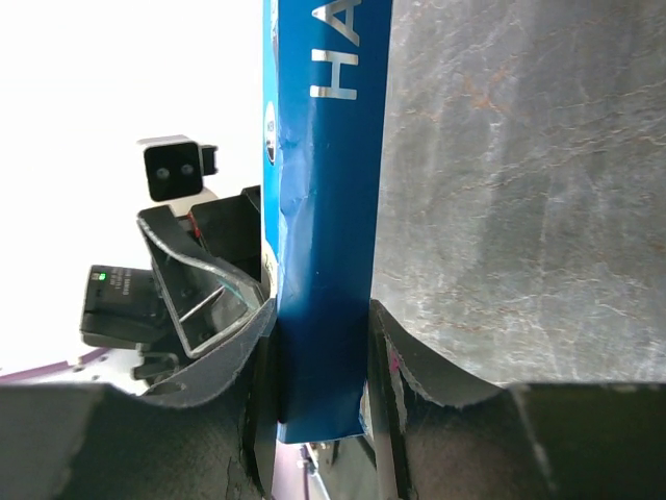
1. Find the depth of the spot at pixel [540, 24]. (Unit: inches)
around 8.1 in
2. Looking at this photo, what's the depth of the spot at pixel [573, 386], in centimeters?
around 3.4 cm
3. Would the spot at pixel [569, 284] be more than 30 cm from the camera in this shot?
no
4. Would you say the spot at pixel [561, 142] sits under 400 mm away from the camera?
yes
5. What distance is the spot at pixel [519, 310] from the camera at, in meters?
around 0.219 m
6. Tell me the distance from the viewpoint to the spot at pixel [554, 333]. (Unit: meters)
around 0.198 m
